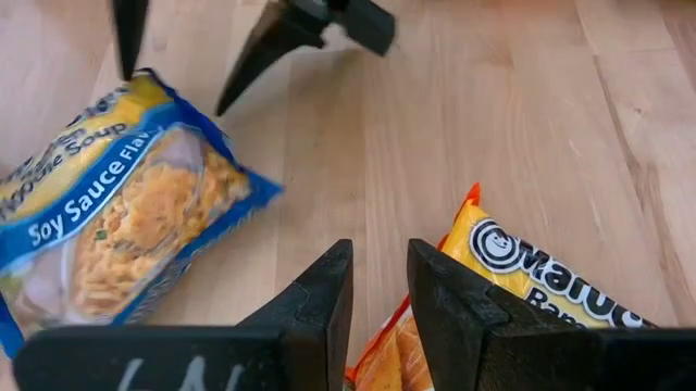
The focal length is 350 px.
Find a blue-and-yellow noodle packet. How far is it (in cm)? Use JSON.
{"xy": [134, 190], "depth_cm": 15.4}
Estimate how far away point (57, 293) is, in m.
0.149
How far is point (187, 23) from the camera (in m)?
0.257
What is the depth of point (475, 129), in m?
0.200
